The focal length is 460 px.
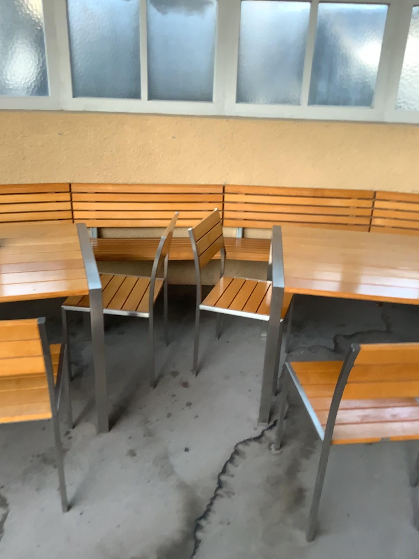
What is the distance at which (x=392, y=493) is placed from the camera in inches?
74.6

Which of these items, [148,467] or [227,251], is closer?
[148,467]

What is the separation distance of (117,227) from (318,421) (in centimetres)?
193

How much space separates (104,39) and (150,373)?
7.35 ft

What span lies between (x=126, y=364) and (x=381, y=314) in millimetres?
1754

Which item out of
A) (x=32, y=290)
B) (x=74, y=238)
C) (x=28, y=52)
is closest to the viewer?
(x=32, y=290)

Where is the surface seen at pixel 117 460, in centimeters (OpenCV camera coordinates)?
(-39, 80, 198)

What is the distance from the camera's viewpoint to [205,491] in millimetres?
1852

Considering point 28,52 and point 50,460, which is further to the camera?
point 28,52

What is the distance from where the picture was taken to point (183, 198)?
3.35m

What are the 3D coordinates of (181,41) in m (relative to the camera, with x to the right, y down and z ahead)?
(-0.19, -1.60, 3.18)

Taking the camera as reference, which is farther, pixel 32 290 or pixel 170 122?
pixel 170 122

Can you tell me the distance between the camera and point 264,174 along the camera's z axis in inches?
133

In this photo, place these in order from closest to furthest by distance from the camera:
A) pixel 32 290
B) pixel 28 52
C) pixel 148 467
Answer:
pixel 32 290 < pixel 148 467 < pixel 28 52

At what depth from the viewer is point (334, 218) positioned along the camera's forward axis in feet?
11.1

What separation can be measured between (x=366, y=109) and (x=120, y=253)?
2.03 metres

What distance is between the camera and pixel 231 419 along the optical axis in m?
2.26

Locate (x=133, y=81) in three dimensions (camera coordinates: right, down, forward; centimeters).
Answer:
(-53, -135, 324)

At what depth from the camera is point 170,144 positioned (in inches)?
129

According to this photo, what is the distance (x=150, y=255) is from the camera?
10.3 ft

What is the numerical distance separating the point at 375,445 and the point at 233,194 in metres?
1.95

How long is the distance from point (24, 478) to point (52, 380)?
0.41m

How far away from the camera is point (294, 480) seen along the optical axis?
193 centimetres
